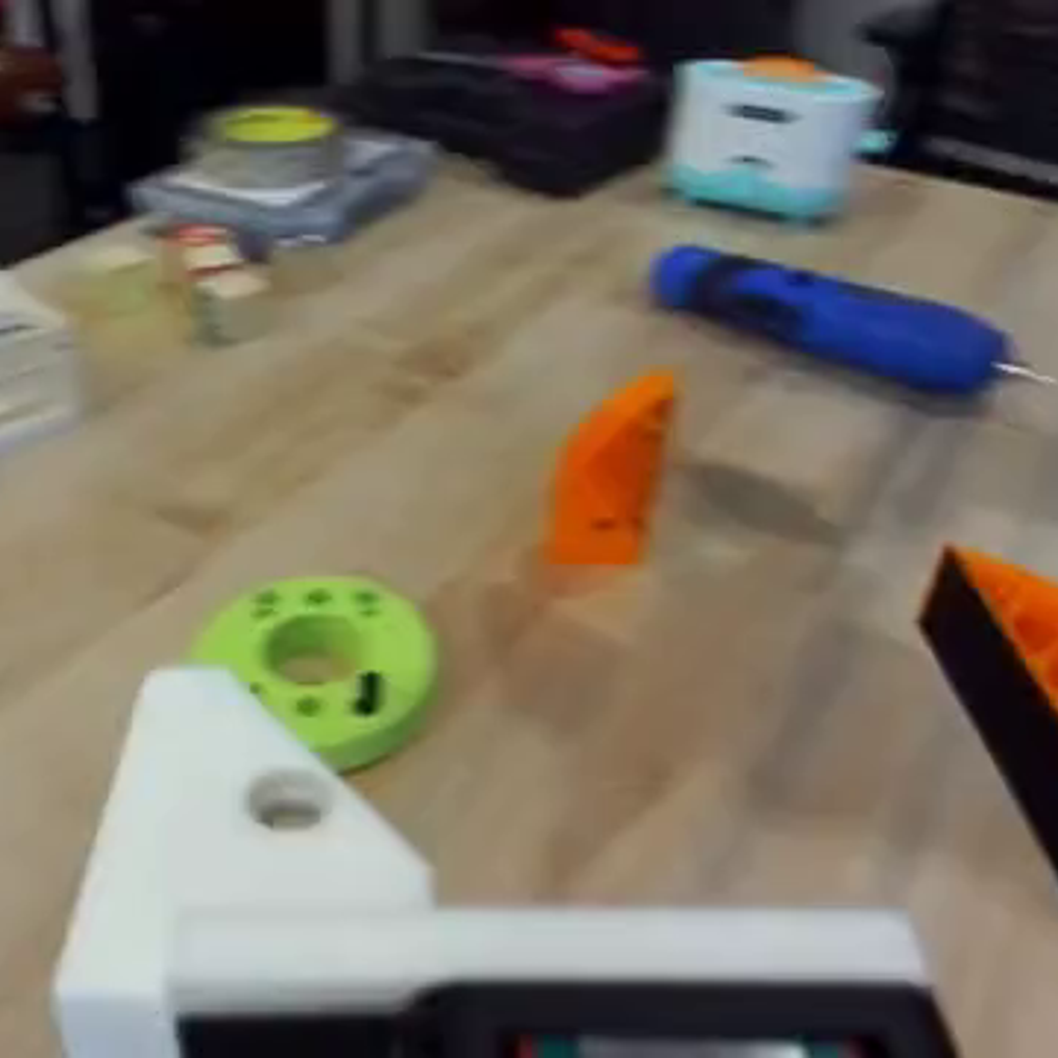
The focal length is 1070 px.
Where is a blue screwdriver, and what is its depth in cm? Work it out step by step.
Position in the image: (836, 318)
Endpoints: (651, 279), (1039, 374)
Size in the image = sqrt((1039 - 651)**2 + (374 - 279)**2) = 399 px
Actual size ~ 22.5 cm
Depth = focal length * actual size / size in the image = 1070 * 22.5 / 399 = 60.3 cm
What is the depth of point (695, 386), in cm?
59.1
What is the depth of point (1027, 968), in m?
0.318
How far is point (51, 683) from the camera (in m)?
0.399
